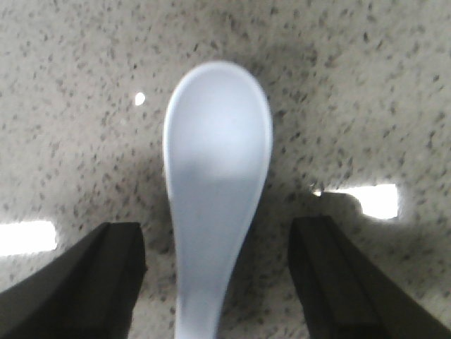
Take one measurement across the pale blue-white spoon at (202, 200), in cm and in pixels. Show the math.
Real span ≈ 3.1 cm
Edges: (168, 200), (259, 200)
Span in the image = 259 − 168 = 91 px
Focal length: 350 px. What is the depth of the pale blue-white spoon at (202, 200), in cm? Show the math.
Distance from the camera = focal length × real span / span in the image = 350 × 3.1 / 91 = 11.9 cm
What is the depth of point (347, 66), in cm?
12.0
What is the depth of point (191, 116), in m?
0.116
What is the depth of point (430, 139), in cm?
11.6
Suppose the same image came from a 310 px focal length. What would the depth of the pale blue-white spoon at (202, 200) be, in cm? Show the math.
Distance from the camera = focal length × real span / span in the image = 310 × 3.1 / 91 = 10.6 cm
